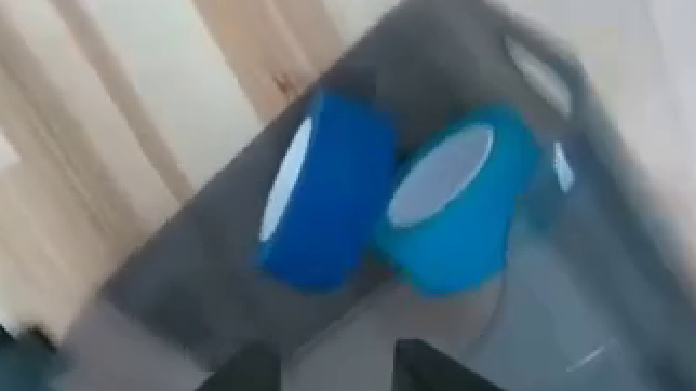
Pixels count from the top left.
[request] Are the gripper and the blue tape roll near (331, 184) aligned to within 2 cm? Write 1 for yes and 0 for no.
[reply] 1
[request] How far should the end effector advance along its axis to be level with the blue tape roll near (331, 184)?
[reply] 0.108 m.
